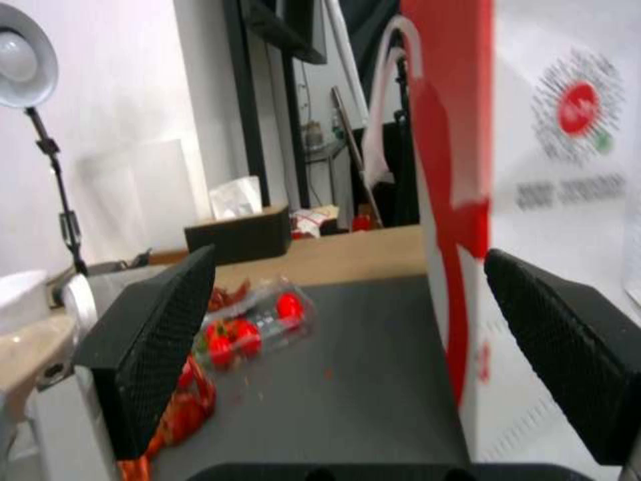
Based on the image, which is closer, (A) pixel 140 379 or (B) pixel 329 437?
(A) pixel 140 379

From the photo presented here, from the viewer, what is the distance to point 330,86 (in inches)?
105.03

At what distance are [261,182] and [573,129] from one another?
0.82 meters

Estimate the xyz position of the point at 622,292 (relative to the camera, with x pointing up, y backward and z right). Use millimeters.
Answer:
(-22, -188, 175)

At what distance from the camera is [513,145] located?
178 millimetres

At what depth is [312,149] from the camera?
186.4cm

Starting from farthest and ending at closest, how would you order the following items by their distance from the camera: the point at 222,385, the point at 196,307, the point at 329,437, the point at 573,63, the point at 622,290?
the point at 222,385
the point at 329,437
the point at 622,290
the point at 573,63
the point at 196,307

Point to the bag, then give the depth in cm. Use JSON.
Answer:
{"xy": [554, 167], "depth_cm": 17.8}

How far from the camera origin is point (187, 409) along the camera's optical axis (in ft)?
1.04

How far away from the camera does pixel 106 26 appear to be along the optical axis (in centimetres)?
77.5

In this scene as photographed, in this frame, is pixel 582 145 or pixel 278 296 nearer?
pixel 582 145

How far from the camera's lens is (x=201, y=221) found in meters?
0.78

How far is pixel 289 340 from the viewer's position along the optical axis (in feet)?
1.43

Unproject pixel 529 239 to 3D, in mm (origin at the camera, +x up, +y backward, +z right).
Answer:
(2, -188, 121)

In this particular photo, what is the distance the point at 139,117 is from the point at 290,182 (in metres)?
0.61

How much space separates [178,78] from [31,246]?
633 millimetres

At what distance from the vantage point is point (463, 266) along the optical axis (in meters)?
0.22
